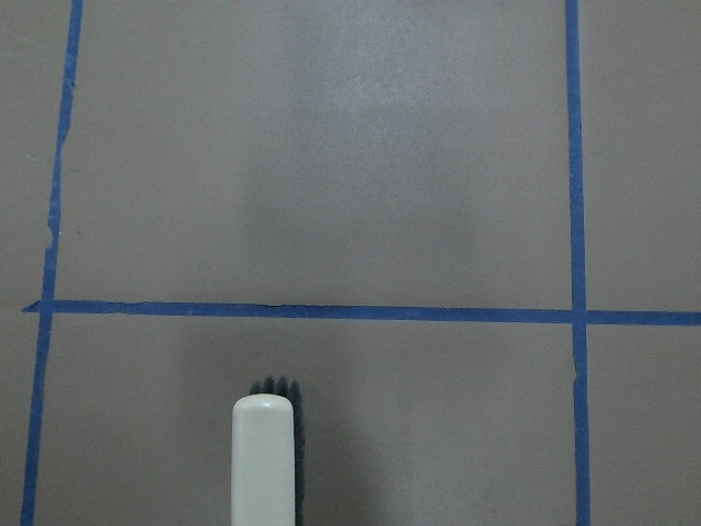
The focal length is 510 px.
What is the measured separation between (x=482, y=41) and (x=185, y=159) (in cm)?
25.0

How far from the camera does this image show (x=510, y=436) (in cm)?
36.3

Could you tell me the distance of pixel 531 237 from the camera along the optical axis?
1.240ft

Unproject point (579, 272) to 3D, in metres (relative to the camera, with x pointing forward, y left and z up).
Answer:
(0.373, -0.168, -0.008)

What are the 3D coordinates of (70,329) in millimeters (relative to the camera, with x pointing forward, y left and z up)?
(385, 214, -52)

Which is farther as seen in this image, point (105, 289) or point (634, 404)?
point (105, 289)

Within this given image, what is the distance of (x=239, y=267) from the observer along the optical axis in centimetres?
38.5

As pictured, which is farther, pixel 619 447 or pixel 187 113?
pixel 187 113

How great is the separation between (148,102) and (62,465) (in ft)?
0.932

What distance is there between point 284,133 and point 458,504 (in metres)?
0.304

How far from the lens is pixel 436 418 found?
36.7 centimetres

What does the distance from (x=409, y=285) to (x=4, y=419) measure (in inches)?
12.61

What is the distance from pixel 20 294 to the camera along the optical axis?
0.390 m

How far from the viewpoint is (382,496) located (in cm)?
36.2

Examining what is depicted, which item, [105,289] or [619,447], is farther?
[105,289]

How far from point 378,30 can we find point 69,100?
254 mm

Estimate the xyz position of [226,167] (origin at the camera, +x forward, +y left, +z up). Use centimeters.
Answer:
(39.4, 9.8, 7.3)

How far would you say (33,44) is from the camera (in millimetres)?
413

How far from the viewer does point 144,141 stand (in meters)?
0.399

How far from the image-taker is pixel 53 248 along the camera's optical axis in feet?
1.288

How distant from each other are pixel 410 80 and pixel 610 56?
0.510ft
